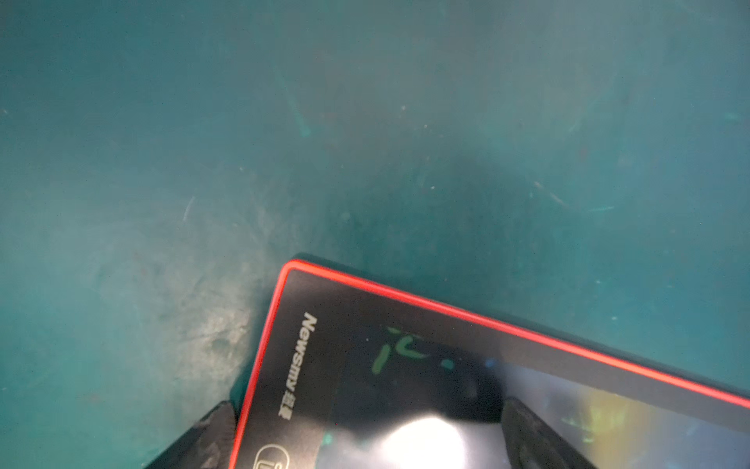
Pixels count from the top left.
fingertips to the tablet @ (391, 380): 0.013 m.
